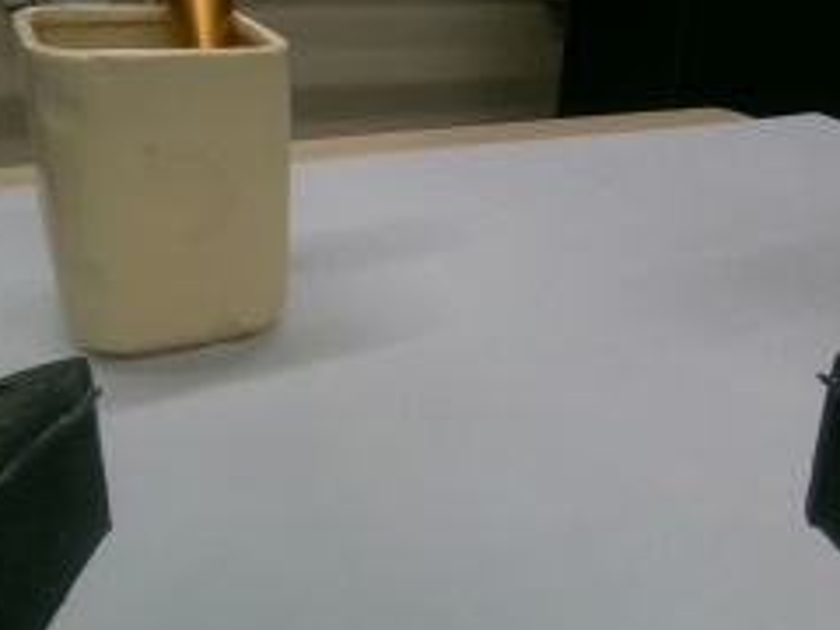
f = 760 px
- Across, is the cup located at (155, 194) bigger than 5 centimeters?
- Yep
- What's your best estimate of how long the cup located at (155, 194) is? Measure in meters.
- 0.132 meters
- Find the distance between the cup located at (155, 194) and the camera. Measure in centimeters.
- 24.6 centimeters
